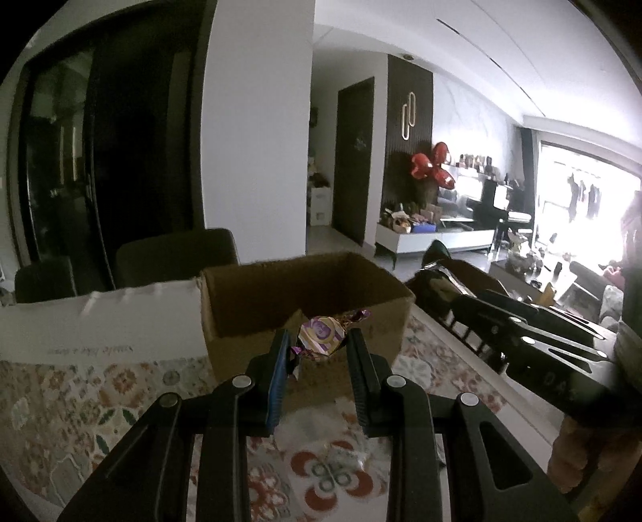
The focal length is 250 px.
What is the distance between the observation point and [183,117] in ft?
3.32

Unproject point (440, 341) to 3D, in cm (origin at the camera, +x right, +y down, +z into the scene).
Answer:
(23.1, 12.9, 41.4)

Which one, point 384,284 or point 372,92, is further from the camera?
point 372,92

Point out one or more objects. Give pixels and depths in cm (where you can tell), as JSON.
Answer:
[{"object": "open cardboard box", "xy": [257, 317], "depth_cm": 36.6}, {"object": "tablecloth", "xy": [80, 401]}, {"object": "small white wrapped sweet", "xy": [346, 457], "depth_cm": 21.9}]

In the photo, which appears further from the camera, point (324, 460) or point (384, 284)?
point (384, 284)

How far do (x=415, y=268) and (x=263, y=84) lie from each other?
6.998 feet

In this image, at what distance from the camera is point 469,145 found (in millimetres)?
2573

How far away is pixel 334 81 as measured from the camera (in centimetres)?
282.7

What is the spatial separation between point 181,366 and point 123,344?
155mm

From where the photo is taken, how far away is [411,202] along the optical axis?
254.7 cm

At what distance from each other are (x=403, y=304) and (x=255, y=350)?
0.17 metres

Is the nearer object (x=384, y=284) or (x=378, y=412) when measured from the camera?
(x=378, y=412)

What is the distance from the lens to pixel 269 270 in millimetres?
341

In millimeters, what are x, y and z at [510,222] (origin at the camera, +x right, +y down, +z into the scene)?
(2839, -747, 2766)

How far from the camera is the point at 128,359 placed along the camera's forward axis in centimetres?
32.1

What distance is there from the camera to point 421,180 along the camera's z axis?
2444mm

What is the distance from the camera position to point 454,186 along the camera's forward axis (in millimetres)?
2249

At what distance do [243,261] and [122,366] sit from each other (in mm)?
1156
